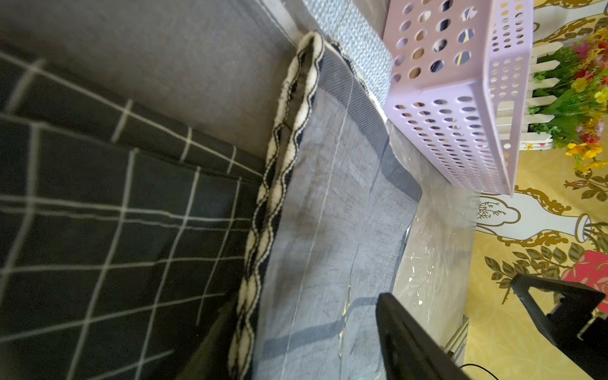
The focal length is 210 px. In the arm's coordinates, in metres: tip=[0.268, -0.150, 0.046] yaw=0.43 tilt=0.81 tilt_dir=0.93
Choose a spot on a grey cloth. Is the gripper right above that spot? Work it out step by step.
Grey cloth: at (353, 194)
Spot straight below the gripper: (291, 293)
Error right in the picture: about 0.056 m
Error up in the picture: about 0.038 m
Picture right, in the arm's axes = (cos(yaw), sin(yaw)) = (cos(0.43), sin(0.43)) = (0.909, 0.417)
Picture up, in the arm's axes = (-sin(yaw), cos(yaw)) = (-0.417, 0.909)
Move = error right * picture right + error up * picture up = 0.056 * (0.909, 0.417) + 0.038 * (-0.417, 0.909) = (0.035, 0.058) m
Goal = tip + move = (0.268, -0.150) + (0.035, 0.058) = (0.303, -0.092) m
Distance to move = sqrt(0.035^2 + 0.058^2) = 0.068 m
Lined up (within 0.02 m)? 0.068 >= 0.02, so no
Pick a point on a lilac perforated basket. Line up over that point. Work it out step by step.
Lilac perforated basket: at (459, 45)
Spot straight below the gripper: (291, 293)
Error right in the picture: about 0.108 m
Error up in the picture: about 0.127 m
Picture right, in the arm's axes = (cos(yaw), sin(yaw)) = (cos(0.43), sin(0.43)) = (0.909, 0.417)
Picture up, in the arm's axes = (-sin(yaw), cos(yaw)) = (-0.417, 0.909)
Move = error right * picture right + error up * picture up = 0.108 * (0.909, 0.417) + 0.127 * (-0.417, 0.909) = (0.045, 0.160) m
Goal = tip + move = (0.268, -0.150) + (0.045, 0.160) = (0.313, 0.010) m
Distance to move = sqrt(0.045^2 + 0.160^2) = 0.166 m
Lined up to begin with (within 0.02 m)? 0.166 >= 0.02, so no
